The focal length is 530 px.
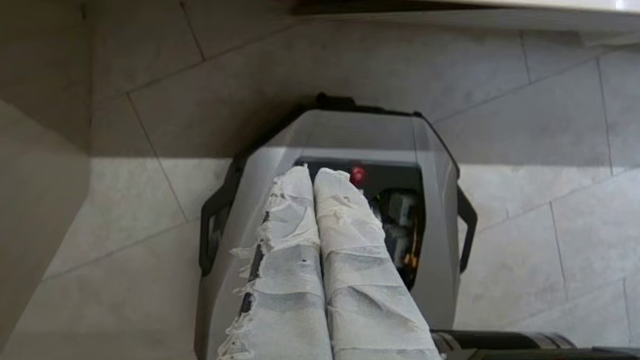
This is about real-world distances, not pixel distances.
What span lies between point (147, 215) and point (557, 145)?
1037mm

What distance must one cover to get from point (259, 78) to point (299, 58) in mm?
99

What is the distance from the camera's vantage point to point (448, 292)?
1.166m

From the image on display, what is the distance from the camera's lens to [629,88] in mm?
1388

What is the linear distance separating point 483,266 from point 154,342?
90.6 centimetres

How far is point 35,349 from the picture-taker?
1.214 metres

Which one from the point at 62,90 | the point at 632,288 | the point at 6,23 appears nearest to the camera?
the point at 6,23

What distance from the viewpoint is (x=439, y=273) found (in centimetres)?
114.3

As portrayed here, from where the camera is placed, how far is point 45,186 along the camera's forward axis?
2.365ft

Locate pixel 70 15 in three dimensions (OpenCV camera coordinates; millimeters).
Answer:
(-404, -266, 825)

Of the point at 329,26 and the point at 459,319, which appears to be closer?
the point at 329,26

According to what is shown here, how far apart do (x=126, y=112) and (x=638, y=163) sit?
1.310 m

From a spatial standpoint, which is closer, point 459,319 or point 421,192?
point 421,192

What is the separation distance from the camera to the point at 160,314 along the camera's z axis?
1.266 meters

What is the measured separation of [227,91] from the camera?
45.48 inches

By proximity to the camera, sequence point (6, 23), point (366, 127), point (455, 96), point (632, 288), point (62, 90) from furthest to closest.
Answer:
point (632, 288), point (455, 96), point (366, 127), point (62, 90), point (6, 23)

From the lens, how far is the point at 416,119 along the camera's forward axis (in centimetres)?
101.9

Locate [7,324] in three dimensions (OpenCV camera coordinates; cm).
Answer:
(-37.3, 17.1, 57.5)

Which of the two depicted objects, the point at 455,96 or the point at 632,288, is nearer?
the point at 455,96

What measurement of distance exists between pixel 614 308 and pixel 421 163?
97.4 cm

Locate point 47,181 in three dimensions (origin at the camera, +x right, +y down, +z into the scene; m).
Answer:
(-0.400, 0.001, 0.730)

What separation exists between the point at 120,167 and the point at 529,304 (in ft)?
3.896

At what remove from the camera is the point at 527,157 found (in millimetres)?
1385
